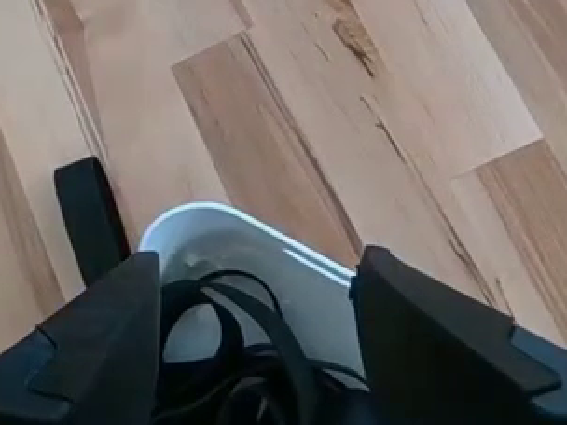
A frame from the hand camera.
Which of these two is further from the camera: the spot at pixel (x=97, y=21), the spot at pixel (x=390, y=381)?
the spot at pixel (x=97, y=21)

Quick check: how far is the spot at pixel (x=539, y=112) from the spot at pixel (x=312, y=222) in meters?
about 0.107 m

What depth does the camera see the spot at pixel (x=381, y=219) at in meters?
about 0.268 m

